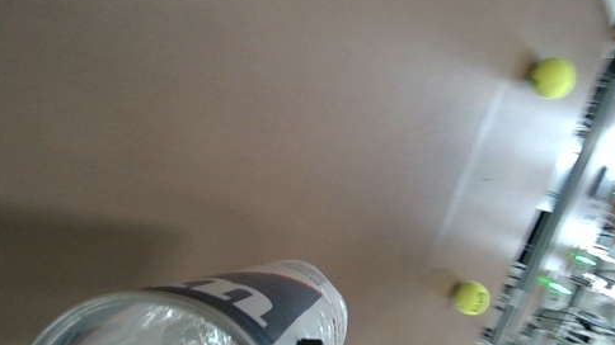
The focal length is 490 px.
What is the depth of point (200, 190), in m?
0.34
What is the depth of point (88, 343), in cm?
17.8
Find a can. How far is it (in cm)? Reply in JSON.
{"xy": [173, 343], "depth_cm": 21.9}
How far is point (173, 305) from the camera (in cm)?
14.6
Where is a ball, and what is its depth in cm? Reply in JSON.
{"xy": [472, 298], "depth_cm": 101.2}
